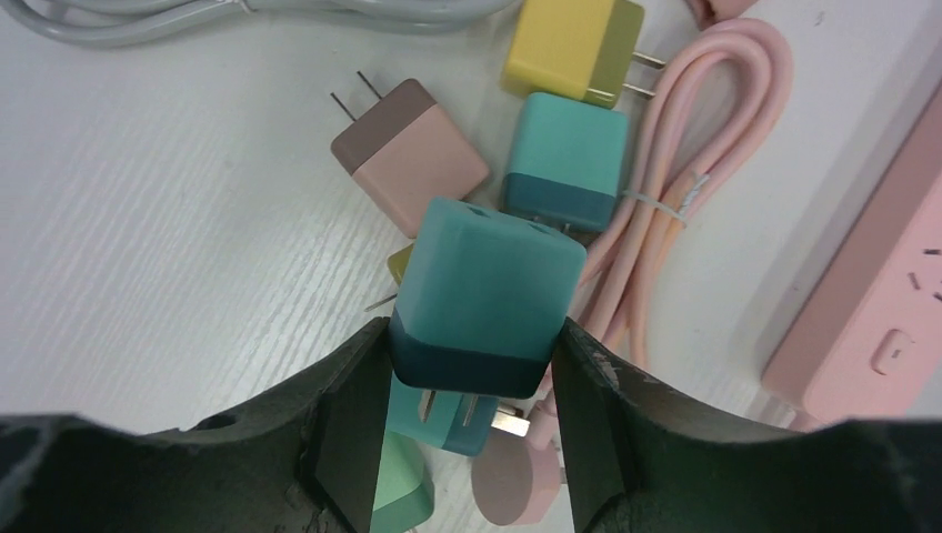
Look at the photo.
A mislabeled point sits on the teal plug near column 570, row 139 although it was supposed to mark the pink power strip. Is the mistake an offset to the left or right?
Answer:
left
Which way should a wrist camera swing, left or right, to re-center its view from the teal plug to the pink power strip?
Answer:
right
